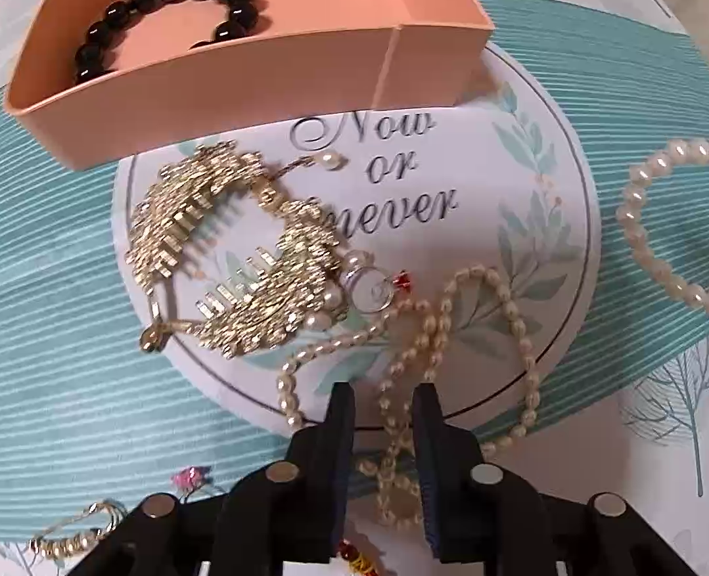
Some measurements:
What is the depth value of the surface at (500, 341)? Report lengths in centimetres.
Around 13.8 centimetres
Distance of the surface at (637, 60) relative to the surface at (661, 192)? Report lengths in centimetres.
Around 11.2 centimetres
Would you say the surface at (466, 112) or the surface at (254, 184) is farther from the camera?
The surface at (466, 112)
